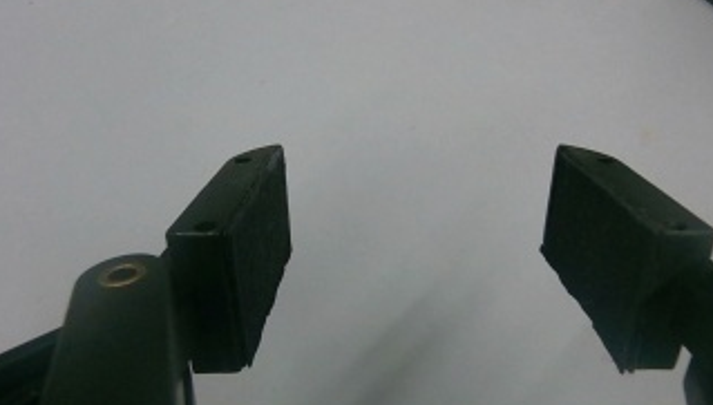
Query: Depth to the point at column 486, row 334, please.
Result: The depth is 5.6 in.
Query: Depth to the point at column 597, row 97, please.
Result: The depth is 7.5 in.
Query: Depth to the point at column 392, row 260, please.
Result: The depth is 6.1 in.
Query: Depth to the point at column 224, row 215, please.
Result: The depth is 3.1 in.
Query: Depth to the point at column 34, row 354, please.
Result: The depth is 2.7 in.
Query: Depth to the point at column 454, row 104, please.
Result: The depth is 7.5 in.
